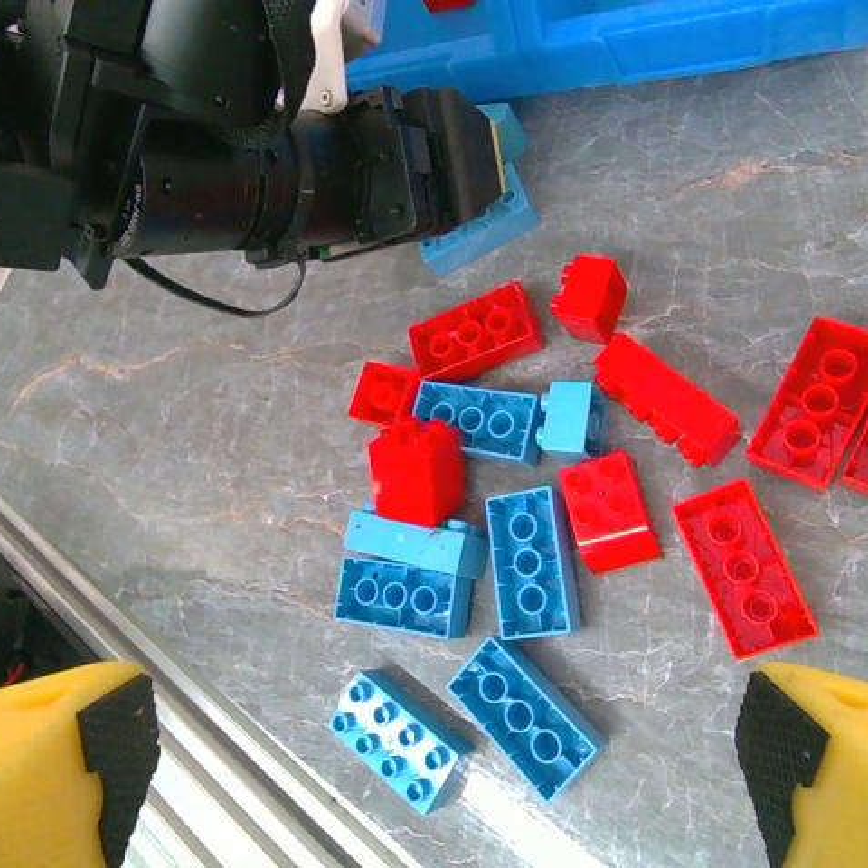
Operator: In this gripper-camera view, which is closer to the fingertips: the small teal brick located at <510, 216> or the light blue two-by-four brick located at <454, 550>?
Robot: The light blue two-by-four brick
Operator: Judging by the camera view, is the light blue studded plastic brick located at <393, 733> farther away than 50cm from the gripper's fingertips, straight-line? Reply YES or NO.
Robot: NO
